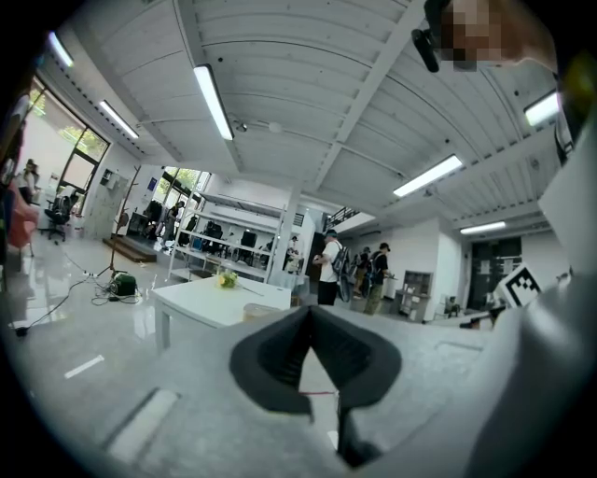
Checking: how far is the container at (257, 310) from my camera right now? Answer: About 0.52 m
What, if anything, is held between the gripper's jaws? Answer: Nothing can be seen held between the jaws.
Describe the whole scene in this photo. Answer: A wide fisheye view shows a bright indoor workspace with a white ceiling, long tube lights and a shiny floor. A white table with a small bunch of yellow flowers stands in front of white shelving, and several people are standing further back. Dark gripper jaws are in the foreground, and there are large windows on the left.
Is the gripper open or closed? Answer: Partly open
nearer the camera? the surface at (404, 257) or the surface at (190, 273) Answer: The surface at (190, 273)
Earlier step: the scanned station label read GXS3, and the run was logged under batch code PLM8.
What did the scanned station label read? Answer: GXS3
